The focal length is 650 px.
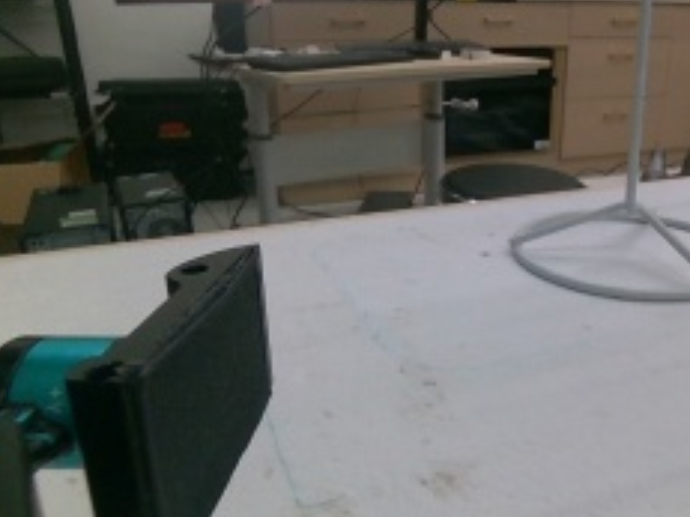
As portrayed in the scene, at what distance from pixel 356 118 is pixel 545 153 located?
3.031 feet

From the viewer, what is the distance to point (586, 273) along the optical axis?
0.38m

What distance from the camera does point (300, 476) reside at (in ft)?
0.70

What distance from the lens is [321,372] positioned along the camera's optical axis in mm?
277

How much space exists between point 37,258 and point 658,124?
8.885ft

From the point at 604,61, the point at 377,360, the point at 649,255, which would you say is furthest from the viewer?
the point at 604,61

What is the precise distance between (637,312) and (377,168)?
1.76m

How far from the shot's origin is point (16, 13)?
277.1cm

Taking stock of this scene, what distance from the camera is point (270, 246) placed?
438 millimetres

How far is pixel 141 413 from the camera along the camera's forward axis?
67 millimetres

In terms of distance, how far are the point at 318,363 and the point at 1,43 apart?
2.99m

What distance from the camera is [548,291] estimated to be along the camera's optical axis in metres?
0.35

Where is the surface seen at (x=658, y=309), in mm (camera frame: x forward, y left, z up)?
(320, -165, -27)

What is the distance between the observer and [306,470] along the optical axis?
215 mm

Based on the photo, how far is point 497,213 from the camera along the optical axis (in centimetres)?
50.2

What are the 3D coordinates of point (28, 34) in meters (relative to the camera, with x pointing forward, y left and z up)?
(2.800, 1.241, 0.895)

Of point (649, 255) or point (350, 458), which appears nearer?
point (350, 458)

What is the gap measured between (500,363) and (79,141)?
2.57 m

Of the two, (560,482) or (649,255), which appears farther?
(649,255)

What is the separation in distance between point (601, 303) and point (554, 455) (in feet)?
0.47

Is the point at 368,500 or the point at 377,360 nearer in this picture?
the point at 368,500

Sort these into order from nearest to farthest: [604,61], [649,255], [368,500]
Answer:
[368,500] → [649,255] → [604,61]

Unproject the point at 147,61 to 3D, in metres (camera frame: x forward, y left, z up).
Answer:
(2.894, 0.814, 0.834)
